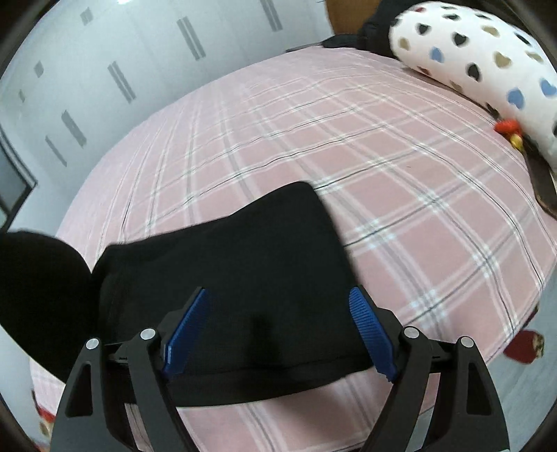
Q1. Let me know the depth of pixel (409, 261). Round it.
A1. about 17 centimeters

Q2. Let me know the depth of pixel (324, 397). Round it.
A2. about 13 centimeters

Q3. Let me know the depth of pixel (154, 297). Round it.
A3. about 20 centimeters

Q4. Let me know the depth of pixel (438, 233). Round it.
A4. about 17 centimeters

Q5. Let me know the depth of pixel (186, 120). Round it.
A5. about 56 centimeters

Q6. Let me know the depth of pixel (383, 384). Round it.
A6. about 12 centimeters

